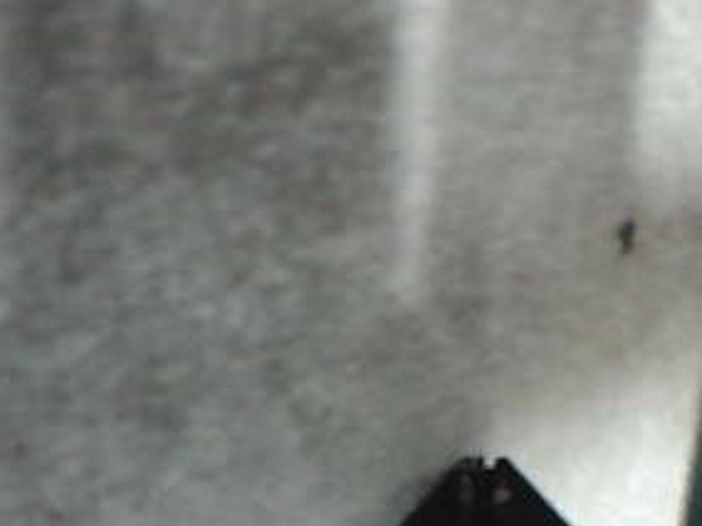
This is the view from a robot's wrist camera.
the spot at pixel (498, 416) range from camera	13.4 cm
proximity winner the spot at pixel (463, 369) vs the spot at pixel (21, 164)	The spot at pixel (21, 164)
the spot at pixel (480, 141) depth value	11.8 cm
